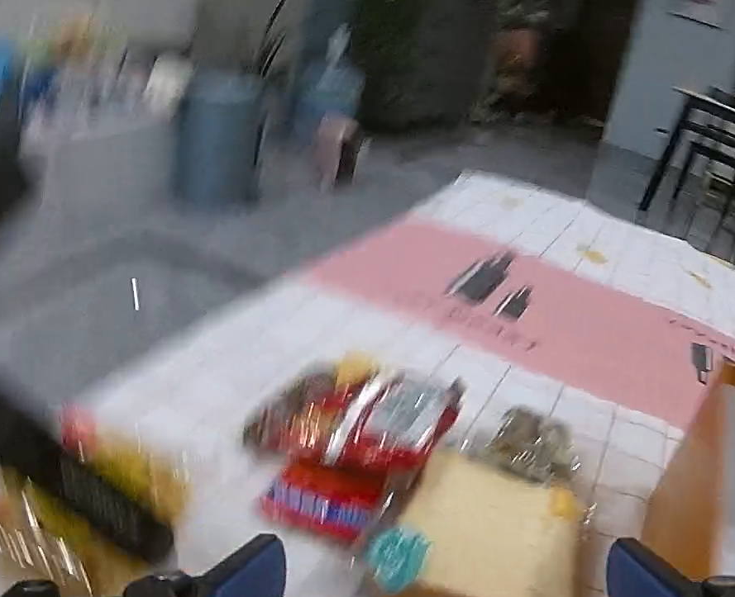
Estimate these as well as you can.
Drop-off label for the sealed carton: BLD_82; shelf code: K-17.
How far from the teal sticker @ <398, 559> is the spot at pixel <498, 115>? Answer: About 491.3 centimeters
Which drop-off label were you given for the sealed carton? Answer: BLD_82
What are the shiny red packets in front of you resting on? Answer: They are resting on a table with a white grid-patterned covering.
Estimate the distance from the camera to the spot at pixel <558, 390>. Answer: About 48.6 centimeters
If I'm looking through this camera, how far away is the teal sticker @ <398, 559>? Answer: About 27.2 centimeters
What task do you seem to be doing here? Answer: Sorting or packing packaged items
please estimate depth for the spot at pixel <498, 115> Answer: About 479.9 centimeters
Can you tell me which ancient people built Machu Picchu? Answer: Machu Picchu was built by the Inca in the 15th century.
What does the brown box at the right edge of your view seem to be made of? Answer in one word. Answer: Cardboard
